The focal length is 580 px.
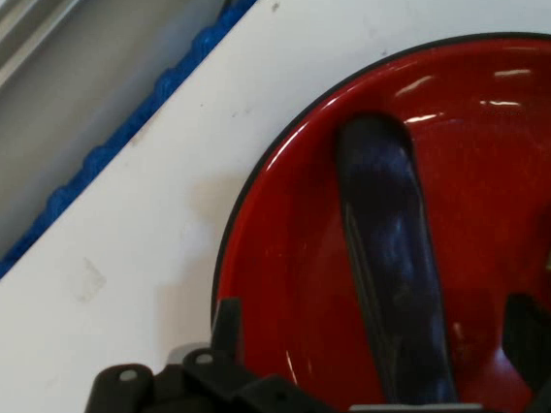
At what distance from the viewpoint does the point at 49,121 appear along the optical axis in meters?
0.551

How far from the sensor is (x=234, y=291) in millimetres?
265

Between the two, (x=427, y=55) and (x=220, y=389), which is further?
(x=427, y=55)

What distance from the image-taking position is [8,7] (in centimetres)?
34.4

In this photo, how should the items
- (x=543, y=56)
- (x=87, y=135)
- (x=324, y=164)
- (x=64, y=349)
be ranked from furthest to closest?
(x=87, y=135)
(x=64, y=349)
(x=324, y=164)
(x=543, y=56)

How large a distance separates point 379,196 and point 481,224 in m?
0.061

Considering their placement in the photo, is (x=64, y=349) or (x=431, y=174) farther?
(x=64, y=349)

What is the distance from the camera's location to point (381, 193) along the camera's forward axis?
247 millimetres

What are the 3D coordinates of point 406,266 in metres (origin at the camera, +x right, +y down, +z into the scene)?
(0.054, 0.025, 0.243)

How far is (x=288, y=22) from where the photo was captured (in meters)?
0.310

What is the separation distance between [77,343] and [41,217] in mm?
280

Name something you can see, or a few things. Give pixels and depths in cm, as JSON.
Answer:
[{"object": "dark purple eggplant", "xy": [393, 270], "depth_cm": 24.4}, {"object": "red plate", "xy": [281, 259], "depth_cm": 28.6}]

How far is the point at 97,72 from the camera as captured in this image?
56.1 cm

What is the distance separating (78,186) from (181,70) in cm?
14.4

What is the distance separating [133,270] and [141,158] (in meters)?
0.061

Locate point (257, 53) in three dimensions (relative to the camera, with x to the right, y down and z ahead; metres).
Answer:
(-0.010, -0.081, 0.311)

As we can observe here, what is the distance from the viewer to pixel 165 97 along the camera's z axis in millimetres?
517

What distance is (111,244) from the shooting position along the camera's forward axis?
31.5 cm
